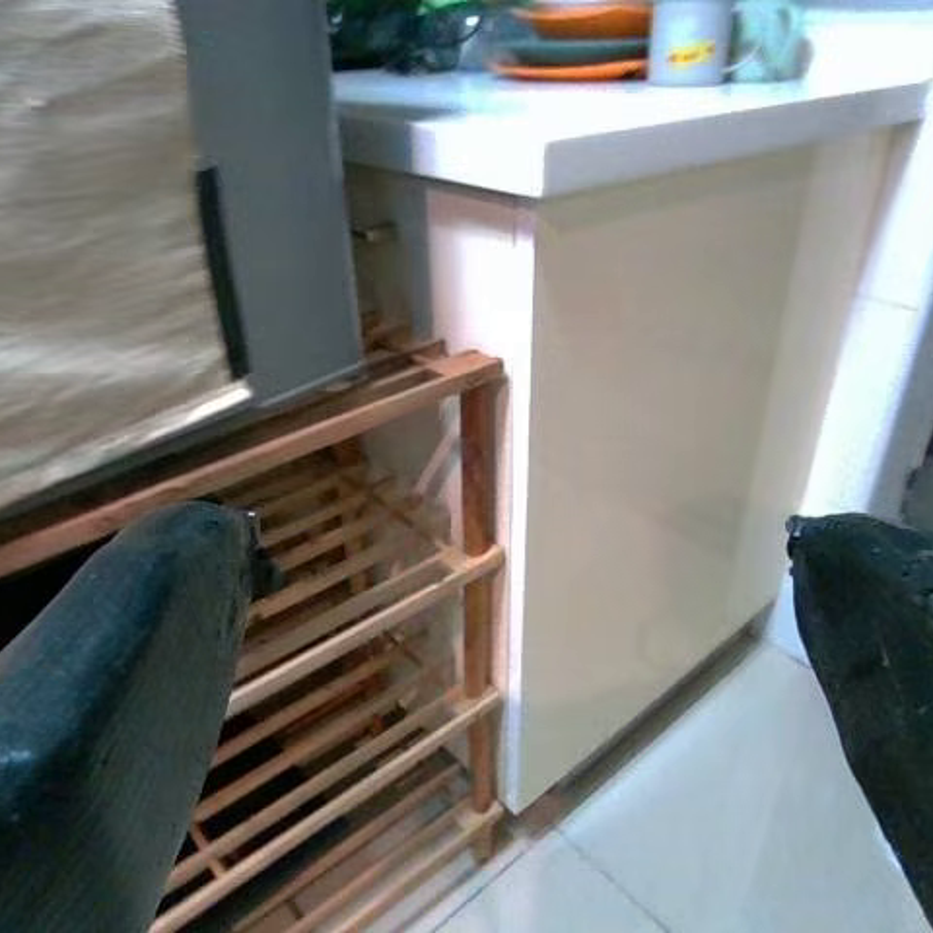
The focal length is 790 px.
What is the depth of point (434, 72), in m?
0.893
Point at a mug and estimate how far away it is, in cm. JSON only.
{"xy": [689, 47], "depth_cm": 75.4}
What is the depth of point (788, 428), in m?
0.843
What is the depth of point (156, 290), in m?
0.418
